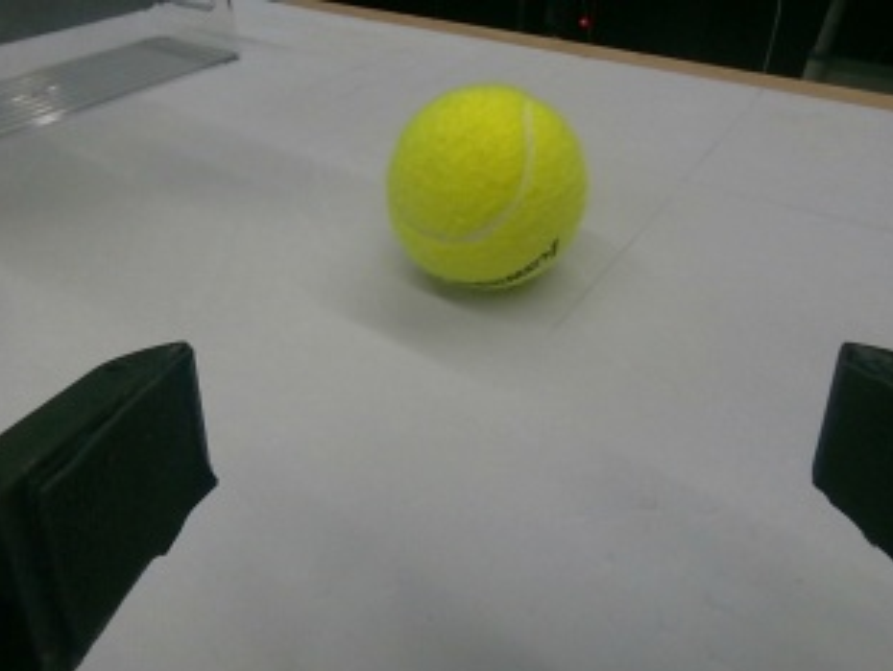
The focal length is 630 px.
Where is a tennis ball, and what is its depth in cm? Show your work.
Location: (485, 177)
Opposite edges: (486, 84), (486, 286)
Size in pixels = 286 − 84 = 202 px
True size ≈ 6.1 cm
Distance from the camera = focal length × true size / size in pixels = 630 × 6.1 / 202 = 19.0 cm
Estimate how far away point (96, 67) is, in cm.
37.4
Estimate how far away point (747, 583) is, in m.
0.139
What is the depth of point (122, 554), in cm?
7.0
